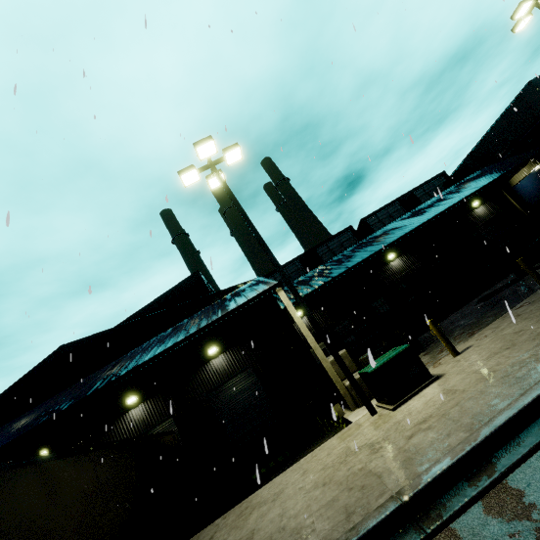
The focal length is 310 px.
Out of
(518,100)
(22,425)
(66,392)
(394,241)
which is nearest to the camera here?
(22,425)

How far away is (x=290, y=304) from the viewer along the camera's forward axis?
12995 mm

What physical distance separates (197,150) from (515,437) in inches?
413

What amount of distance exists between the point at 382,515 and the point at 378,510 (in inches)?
6.6

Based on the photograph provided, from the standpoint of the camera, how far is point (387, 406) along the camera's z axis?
8189 millimetres

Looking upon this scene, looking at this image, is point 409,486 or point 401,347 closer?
point 409,486

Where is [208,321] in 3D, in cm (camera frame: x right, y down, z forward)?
(-256, 214, 1327)

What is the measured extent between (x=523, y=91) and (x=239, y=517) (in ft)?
104

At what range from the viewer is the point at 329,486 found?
6.04 metres

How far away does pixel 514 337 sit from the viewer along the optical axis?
7366mm

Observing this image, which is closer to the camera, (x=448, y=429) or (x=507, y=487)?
(x=507, y=487)

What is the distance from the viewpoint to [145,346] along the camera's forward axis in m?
16.9

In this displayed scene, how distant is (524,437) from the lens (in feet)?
13.6

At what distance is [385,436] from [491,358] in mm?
3020

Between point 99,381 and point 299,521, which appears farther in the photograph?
point 99,381

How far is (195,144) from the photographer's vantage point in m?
10.3

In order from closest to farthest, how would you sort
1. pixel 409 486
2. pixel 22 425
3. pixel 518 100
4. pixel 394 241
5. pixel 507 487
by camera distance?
1. pixel 507 487
2. pixel 409 486
3. pixel 22 425
4. pixel 394 241
5. pixel 518 100

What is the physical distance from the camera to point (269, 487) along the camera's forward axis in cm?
835

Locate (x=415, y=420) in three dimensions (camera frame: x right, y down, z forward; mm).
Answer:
(3005, 3088, 6448)

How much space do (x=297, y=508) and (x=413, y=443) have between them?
8.29 feet

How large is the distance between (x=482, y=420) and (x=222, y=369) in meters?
14.9

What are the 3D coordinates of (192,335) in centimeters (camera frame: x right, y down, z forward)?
(-308, 257, 1258)

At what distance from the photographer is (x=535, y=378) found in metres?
4.97
